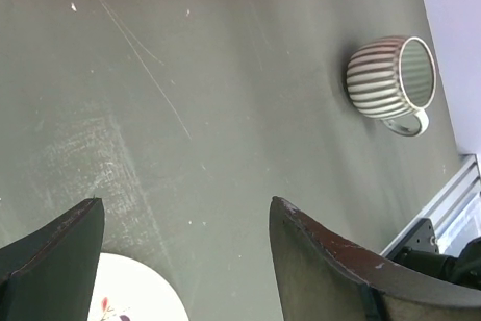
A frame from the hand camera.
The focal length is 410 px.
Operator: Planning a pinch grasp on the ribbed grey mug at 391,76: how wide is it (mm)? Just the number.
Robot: 110
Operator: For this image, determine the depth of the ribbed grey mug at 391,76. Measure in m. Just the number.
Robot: 0.460
